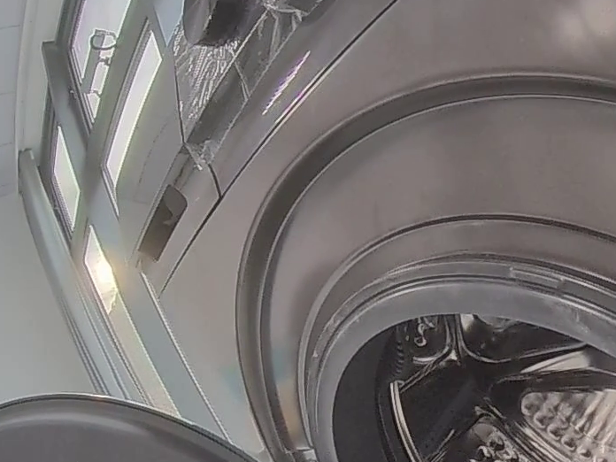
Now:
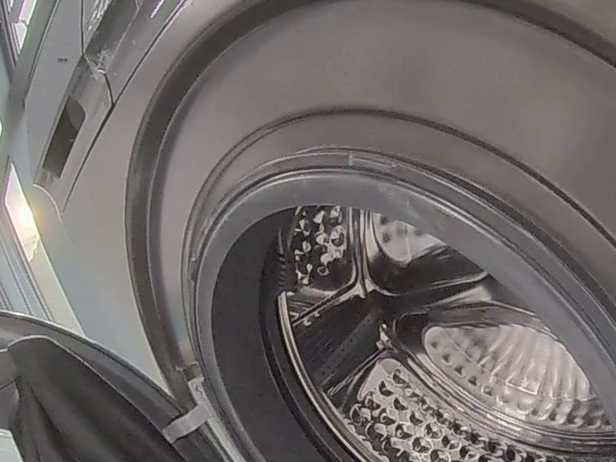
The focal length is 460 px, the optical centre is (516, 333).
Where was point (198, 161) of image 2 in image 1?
[318, 258]
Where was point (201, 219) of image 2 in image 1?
[325, 318]
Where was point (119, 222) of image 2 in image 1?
[227, 312]
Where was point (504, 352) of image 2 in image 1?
[603, 415]
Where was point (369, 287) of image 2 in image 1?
[463, 353]
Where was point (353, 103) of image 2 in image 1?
[503, 210]
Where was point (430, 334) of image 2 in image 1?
[527, 400]
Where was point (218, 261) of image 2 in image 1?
[344, 360]
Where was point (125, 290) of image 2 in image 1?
[232, 375]
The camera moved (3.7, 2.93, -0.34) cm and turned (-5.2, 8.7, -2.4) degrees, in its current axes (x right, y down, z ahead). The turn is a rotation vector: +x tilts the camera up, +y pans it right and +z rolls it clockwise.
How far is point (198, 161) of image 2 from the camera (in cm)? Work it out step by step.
Match in image 1: (318, 258)
Lens distortion: too large to triangulate
Estimated depth ≈ 21.2 cm
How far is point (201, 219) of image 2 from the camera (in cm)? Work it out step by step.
Match in image 1: (325, 318)
Lens distortion: too large to triangulate
Estimated depth ≈ 23.4 cm
